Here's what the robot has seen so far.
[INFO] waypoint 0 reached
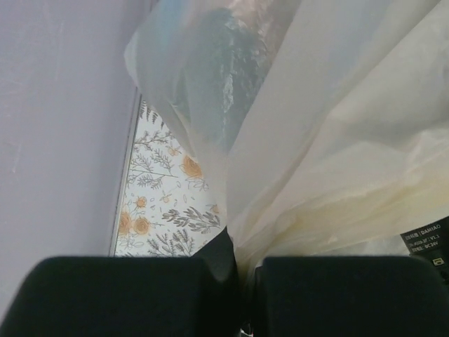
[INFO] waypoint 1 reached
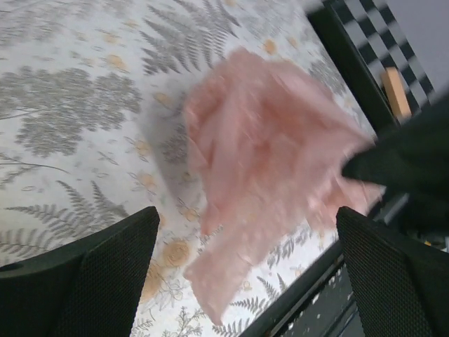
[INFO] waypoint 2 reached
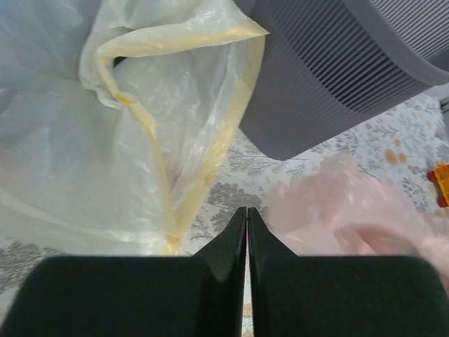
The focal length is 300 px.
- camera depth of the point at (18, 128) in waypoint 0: 396 millimeters
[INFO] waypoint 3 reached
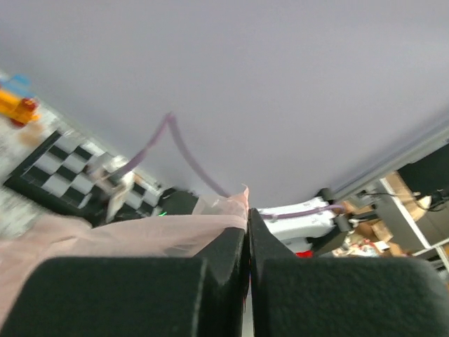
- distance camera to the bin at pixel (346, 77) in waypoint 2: 314 millimeters
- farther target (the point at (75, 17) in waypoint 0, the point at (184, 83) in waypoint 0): the point at (75, 17) in waypoint 0
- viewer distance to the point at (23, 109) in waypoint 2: 304 millimeters
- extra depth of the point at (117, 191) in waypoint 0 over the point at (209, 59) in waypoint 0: 207 millimeters
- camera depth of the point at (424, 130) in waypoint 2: 736 millimeters
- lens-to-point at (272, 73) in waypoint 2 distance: 388 millimeters
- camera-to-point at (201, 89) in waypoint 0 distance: 339 millimeters
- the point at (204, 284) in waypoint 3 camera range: 39 millimeters
